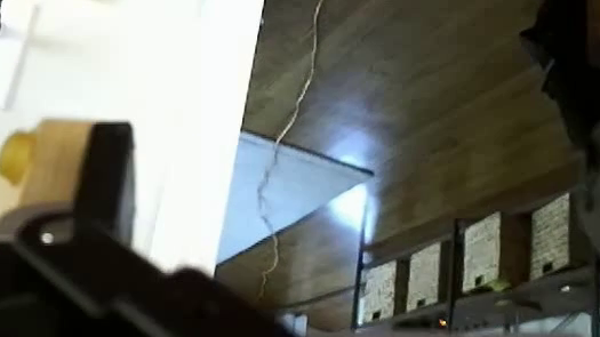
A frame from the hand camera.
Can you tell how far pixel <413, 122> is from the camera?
132.2 inches
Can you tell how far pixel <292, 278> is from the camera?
177.0 inches
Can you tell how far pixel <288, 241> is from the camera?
170.2 inches
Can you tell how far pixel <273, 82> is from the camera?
125.6 inches
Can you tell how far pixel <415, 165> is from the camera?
145.6 inches
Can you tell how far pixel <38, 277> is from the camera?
4.2 inches
